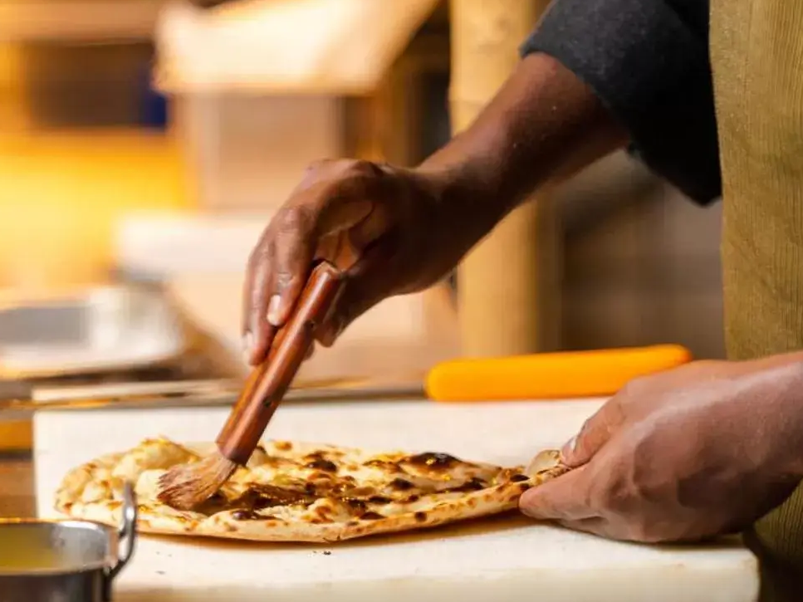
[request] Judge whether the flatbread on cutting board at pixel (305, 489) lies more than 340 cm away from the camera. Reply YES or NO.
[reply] NO
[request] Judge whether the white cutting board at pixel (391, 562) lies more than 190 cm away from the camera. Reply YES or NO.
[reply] NO
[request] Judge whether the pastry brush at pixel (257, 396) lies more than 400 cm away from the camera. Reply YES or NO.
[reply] NO
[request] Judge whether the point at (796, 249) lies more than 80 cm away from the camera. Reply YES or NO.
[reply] YES
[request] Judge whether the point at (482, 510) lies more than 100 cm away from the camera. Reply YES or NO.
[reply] YES
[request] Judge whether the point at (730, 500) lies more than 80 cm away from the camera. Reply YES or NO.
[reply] YES
